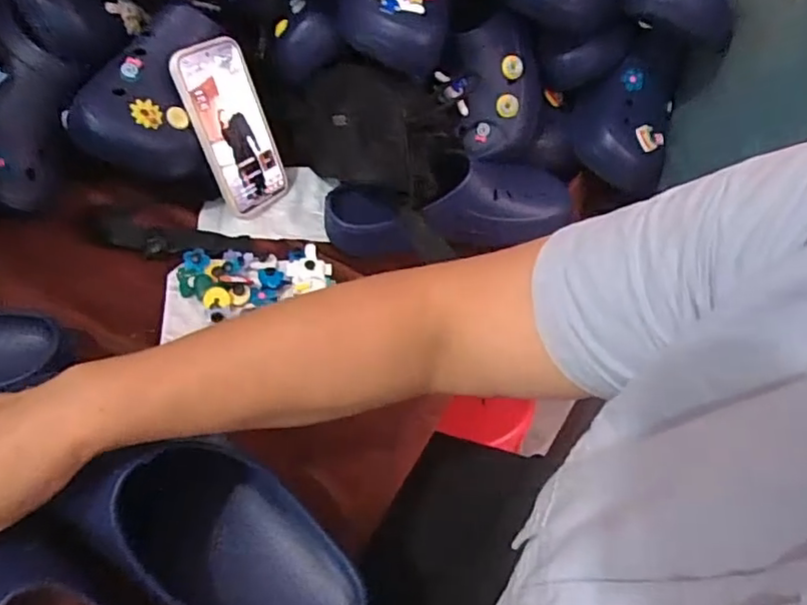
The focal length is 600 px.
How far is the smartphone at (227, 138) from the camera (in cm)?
61.8
